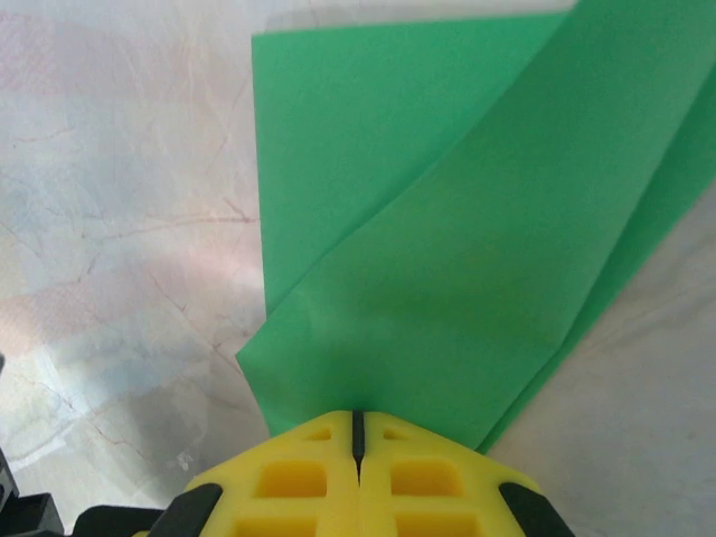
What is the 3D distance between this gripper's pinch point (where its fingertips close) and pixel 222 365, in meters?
0.04

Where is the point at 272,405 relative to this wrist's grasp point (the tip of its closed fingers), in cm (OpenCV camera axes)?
(-2.1, -0.3, 1.2)

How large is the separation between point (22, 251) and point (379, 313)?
16.2 cm

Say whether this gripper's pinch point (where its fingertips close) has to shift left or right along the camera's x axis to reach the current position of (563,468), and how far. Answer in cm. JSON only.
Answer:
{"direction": "right", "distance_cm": 3.4}

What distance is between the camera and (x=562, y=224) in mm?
62

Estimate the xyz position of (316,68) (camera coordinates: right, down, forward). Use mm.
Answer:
(-7, -36, 78)

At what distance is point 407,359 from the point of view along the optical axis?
0.08 metres

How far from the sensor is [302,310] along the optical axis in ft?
0.30

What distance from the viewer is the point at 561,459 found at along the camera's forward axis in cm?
7.2

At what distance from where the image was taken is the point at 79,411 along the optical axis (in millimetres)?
182

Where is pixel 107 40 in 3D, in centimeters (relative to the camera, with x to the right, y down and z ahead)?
(-6.0, -5.7, 10.7)

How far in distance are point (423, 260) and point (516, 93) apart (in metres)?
0.03

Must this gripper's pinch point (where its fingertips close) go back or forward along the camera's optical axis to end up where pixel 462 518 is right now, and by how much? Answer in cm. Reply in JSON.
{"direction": "back", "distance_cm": 3.5}

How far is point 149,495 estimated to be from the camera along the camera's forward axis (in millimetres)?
166

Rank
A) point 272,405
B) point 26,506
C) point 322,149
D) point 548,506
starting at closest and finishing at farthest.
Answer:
point 548,506 → point 322,149 → point 272,405 → point 26,506

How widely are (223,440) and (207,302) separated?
0.04m

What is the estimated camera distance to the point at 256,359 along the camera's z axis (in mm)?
104

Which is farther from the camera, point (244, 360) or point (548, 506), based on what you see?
point (244, 360)

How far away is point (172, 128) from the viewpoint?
0.337ft

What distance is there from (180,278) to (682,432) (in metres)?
0.11

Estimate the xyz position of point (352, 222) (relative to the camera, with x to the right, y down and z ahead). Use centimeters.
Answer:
(0.0, -0.9, 8.1)

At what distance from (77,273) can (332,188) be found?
0.11 metres

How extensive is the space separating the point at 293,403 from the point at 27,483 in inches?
10.08

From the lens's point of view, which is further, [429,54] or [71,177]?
[71,177]

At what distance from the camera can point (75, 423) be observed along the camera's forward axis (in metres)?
0.19

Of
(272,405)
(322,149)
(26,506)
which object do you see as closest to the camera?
(322,149)

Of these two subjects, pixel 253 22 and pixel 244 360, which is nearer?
pixel 253 22
